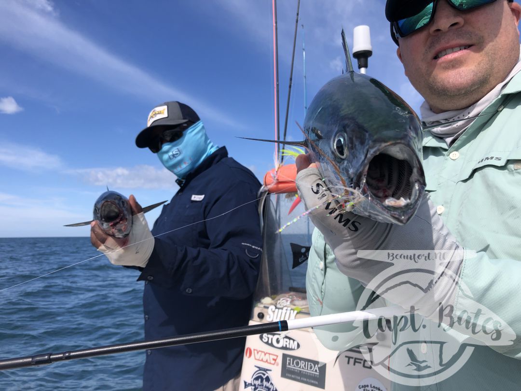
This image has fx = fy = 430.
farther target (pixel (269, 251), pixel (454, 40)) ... pixel (269, 251)
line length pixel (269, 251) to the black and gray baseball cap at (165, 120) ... 0.496 meters
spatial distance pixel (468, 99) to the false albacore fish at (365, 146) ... 0.282 meters
